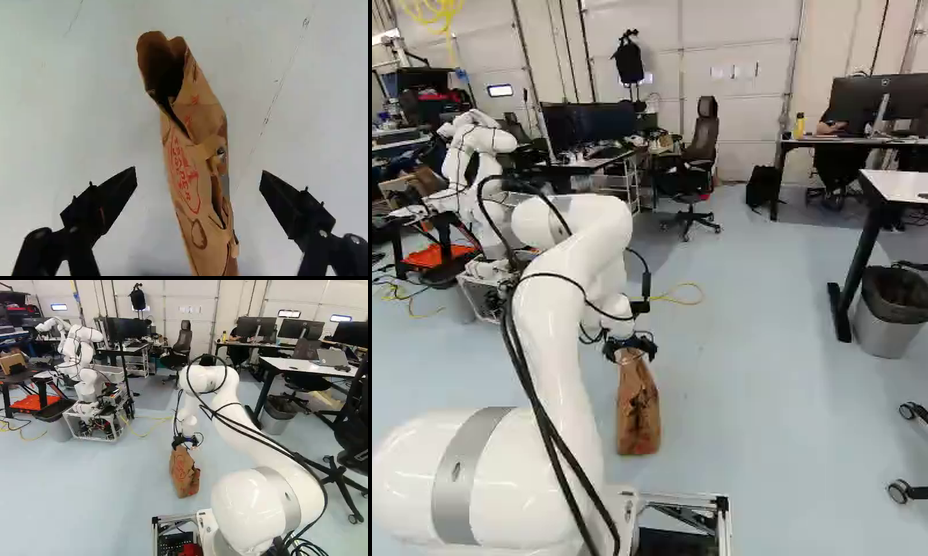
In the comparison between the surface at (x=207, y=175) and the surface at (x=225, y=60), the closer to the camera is the surface at (x=207, y=175).
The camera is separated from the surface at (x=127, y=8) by 47cm.
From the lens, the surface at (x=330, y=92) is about 45cm away.
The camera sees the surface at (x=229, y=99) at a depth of 48cm.
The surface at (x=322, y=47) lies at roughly 43cm from the camera.
